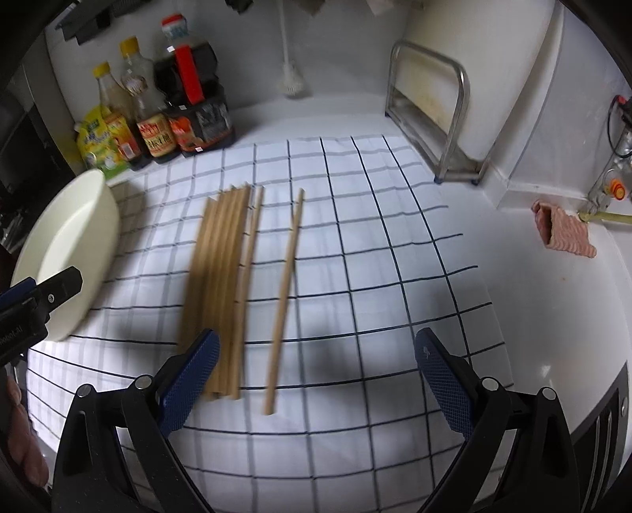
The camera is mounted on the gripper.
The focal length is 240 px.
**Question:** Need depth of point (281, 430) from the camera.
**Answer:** approximately 15.7cm

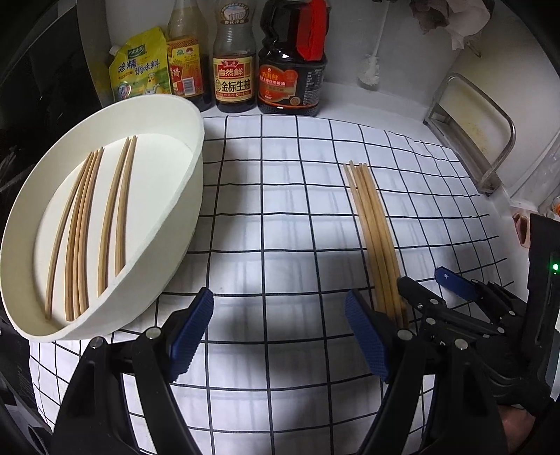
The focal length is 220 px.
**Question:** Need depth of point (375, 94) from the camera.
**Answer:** approximately 33.6cm

